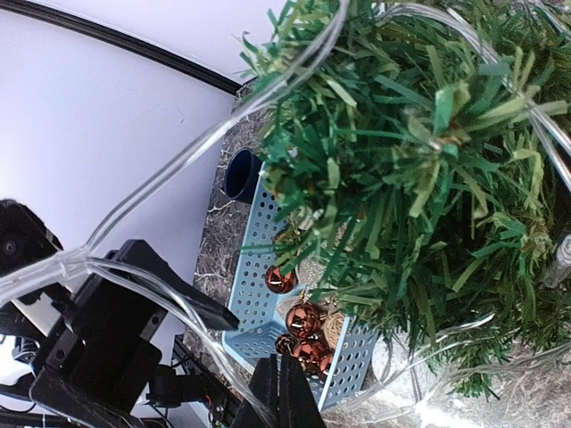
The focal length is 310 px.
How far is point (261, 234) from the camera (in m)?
0.46
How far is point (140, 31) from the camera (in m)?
0.62
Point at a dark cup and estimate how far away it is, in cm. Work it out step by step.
Pixel: (236, 169)
Edge pixels: (235, 199), (248, 150)
Size in pixels = sqrt((248 - 235)^2 + (199 - 150)^2) = 51 px
Real size ≈ 8.7 cm
Distance = focal length * real size / size in pixels = 310 * 8.7 / 51 = 52.9 cm
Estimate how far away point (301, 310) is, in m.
0.38
